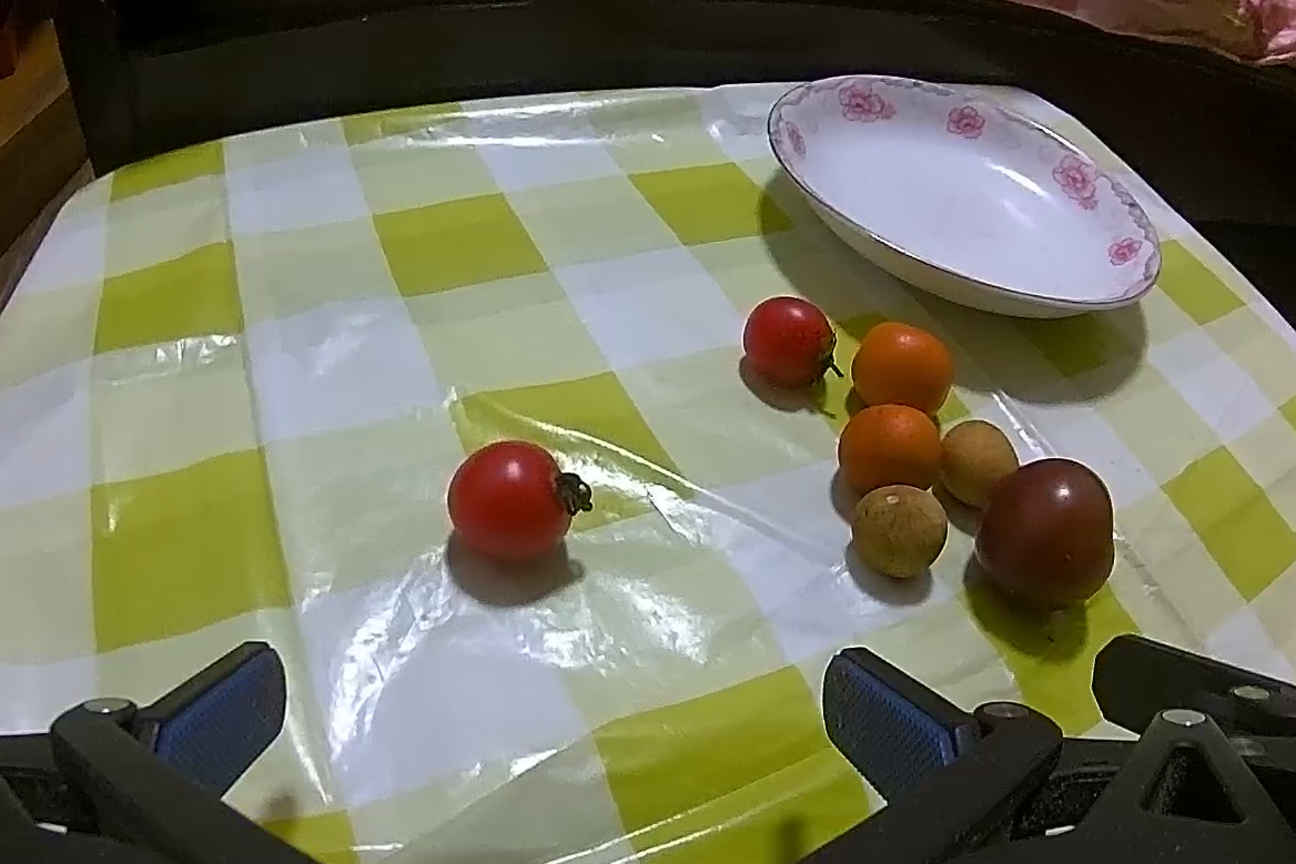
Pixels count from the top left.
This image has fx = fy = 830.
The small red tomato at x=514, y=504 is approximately 30 millimeters in width.
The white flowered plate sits 335 millimeters from the camera.
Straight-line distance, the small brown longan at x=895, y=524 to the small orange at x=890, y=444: 25 millimeters.
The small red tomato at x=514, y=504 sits 195 millimeters from the camera.
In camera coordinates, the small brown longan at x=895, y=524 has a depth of 201 millimeters.
